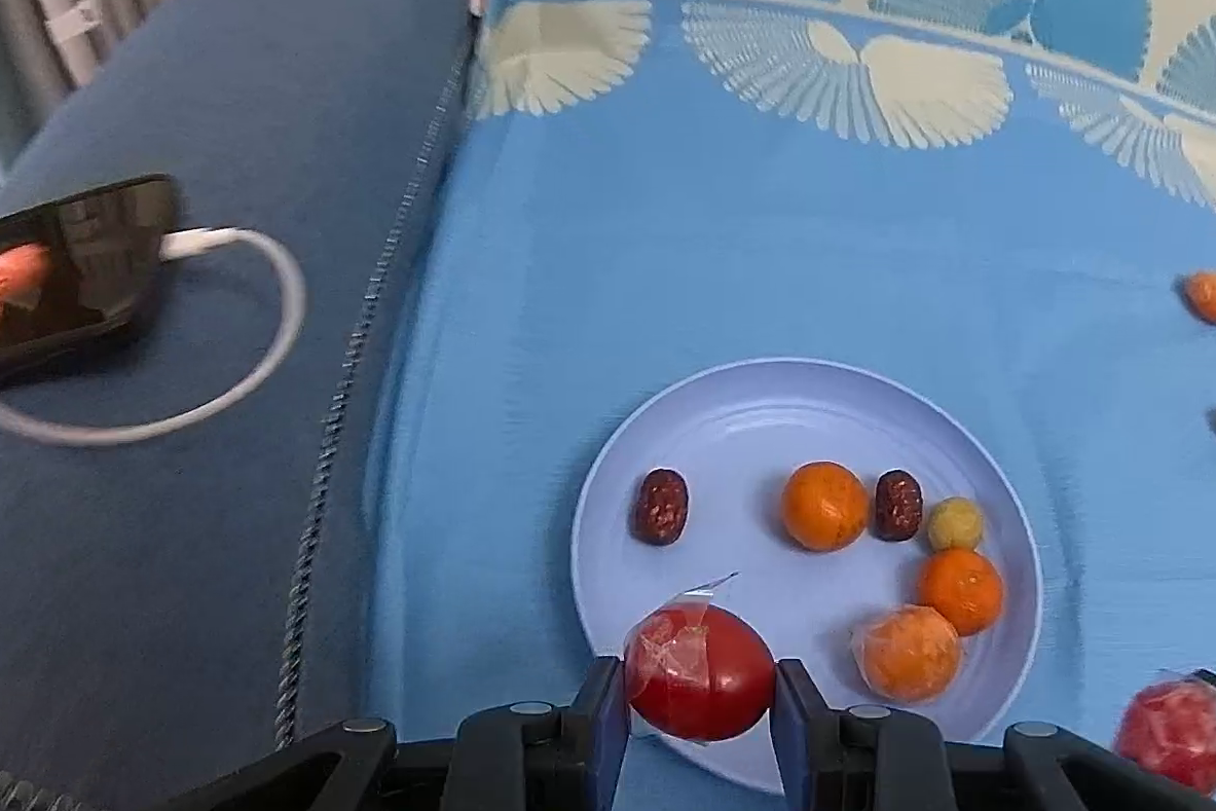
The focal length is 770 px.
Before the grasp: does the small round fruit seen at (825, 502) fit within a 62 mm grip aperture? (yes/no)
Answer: Yes.
